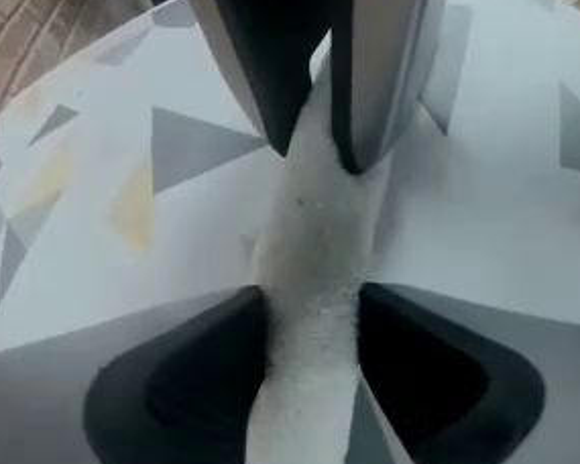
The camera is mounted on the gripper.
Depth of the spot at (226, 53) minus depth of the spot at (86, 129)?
-13.4 cm.
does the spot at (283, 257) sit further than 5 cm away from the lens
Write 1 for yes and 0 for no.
1
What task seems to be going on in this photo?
Two grippers seem to be handling a soft, fuzzy strip of material together.
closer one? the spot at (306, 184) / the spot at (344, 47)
The spot at (344, 47).
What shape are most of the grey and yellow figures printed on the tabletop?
Most of them are triangles.
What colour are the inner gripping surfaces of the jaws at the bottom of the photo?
Black
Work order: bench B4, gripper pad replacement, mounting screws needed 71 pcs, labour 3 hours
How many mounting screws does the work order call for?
71 pcs
